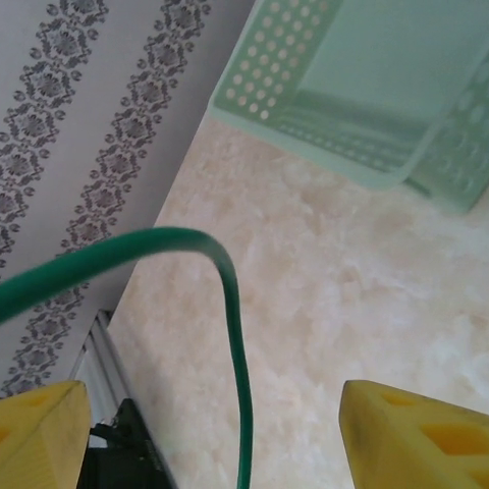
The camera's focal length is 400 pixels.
Operator: From the fingertips, how would one move along the gripper's axes to arrive at the teal basket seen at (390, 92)?
[a] left 14.4 centimeters, then up 4.7 centimeters, then forward 27.5 centimeters
[b] left 14.4 centimeters, then down 4.7 centimeters, then forward 27.5 centimeters
[c] right 14.4 centimeters, then down 4.7 centimeters, then forward 27.5 centimeters
[d] right 14.4 centimeters, then up 4.7 centimeters, then forward 27.5 centimeters
Robot: [d]
